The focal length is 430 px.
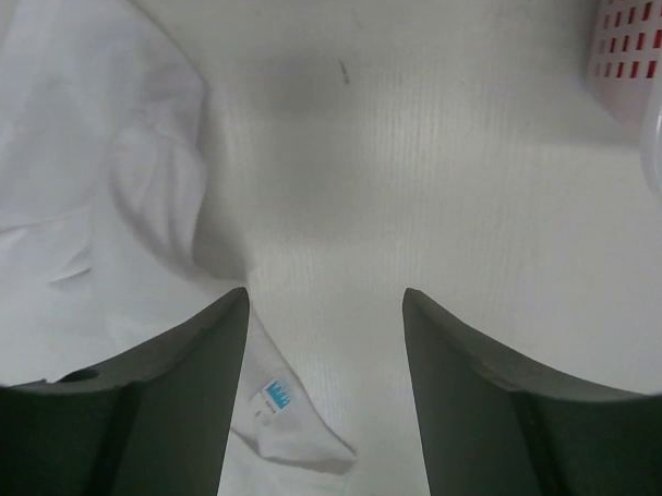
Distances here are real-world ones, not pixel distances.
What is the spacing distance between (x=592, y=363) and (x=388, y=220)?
18.9cm

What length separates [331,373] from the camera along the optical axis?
0.303 m

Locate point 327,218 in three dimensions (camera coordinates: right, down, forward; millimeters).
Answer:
(-2, -18, 260)

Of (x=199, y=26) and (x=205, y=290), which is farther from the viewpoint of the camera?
(x=205, y=290)

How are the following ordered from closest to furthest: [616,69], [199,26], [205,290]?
[616,69]
[199,26]
[205,290]

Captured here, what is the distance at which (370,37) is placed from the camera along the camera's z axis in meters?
0.224

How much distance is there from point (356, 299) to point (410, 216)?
0.214 feet

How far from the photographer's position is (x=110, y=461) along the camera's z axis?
5.9cm

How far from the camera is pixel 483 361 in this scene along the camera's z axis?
0.277 feet

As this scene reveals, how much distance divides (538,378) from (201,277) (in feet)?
0.760

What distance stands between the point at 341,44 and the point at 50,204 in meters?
0.194

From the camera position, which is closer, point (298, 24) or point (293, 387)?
point (298, 24)

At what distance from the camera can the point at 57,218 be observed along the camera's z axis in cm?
25.5

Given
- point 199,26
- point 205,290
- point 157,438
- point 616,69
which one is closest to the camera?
point 157,438

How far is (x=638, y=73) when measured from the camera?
167mm

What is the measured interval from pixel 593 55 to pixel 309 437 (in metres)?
0.307

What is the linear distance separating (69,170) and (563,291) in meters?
0.319

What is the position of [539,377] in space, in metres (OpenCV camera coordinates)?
(0.037, 0.023, 0.075)

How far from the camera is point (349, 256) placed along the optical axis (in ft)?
0.884

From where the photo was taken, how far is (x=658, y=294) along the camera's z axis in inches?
11.26

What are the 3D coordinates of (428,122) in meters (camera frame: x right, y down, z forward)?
(0.055, -0.070, 0.240)

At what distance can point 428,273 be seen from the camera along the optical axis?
275 mm

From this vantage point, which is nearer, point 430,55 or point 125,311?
point 430,55
